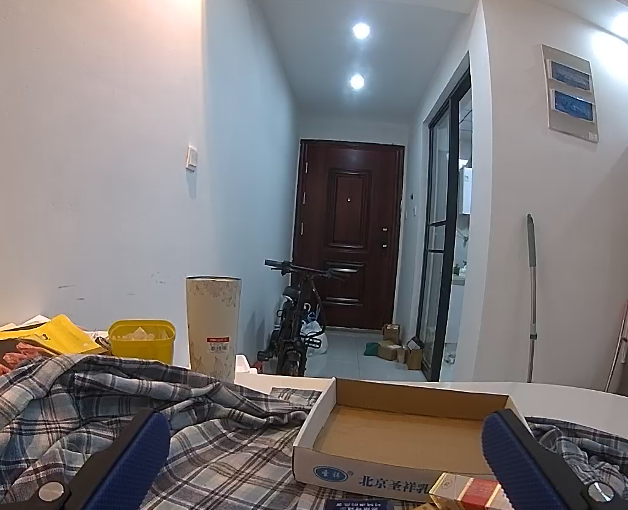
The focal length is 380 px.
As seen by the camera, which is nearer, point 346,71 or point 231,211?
point 231,211

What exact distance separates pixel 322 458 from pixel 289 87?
355.7 cm

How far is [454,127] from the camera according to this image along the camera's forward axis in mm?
2563

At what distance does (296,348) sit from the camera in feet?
6.706

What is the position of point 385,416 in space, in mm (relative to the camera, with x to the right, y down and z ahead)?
(91, 203, 441)

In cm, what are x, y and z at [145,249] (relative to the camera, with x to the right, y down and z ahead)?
(-53.8, -3.0, 111.8)

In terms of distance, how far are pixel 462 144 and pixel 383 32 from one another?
1.003 m

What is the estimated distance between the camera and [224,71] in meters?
1.632

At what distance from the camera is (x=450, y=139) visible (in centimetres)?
259.7

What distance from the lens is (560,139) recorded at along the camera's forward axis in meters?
1.505

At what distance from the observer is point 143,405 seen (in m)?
0.353

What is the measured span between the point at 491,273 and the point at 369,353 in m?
2.026

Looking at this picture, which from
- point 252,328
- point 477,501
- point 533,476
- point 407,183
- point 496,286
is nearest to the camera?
point 533,476

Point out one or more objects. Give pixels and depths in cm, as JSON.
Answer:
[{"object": "cardboard tray", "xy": [404, 431], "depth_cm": 40.2}]

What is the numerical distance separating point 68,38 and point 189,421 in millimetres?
830

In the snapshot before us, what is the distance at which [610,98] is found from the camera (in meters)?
1.462

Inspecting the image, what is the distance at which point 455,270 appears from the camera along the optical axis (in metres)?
2.595

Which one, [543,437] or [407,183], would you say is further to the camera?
[407,183]
